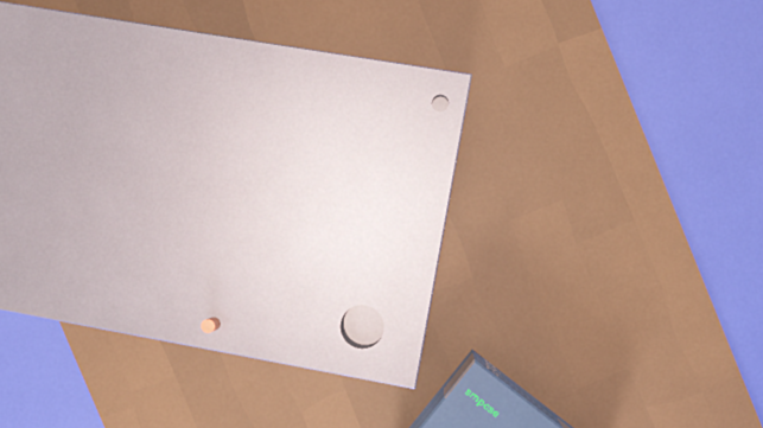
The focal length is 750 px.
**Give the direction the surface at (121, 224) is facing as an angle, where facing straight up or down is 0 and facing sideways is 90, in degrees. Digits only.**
0

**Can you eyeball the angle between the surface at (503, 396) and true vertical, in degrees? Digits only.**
90

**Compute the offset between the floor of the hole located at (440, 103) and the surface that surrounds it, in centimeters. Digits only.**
0.5

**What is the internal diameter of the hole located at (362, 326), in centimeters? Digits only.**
1.5

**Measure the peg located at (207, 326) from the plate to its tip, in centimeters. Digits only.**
0.7

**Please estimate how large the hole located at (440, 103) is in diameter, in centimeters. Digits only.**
0.6

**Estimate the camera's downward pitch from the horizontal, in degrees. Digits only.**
85

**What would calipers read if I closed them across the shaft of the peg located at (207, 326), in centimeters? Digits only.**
0.5

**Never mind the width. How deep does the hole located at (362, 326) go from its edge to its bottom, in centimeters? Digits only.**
1.0

